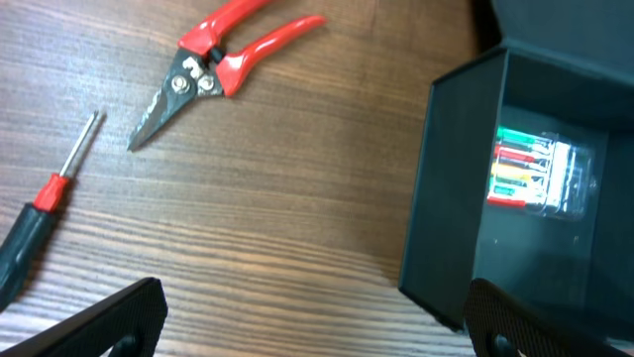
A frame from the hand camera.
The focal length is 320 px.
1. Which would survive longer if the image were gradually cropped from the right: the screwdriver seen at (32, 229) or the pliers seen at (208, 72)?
the screwdriver
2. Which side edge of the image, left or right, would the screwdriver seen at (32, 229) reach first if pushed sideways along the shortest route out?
left
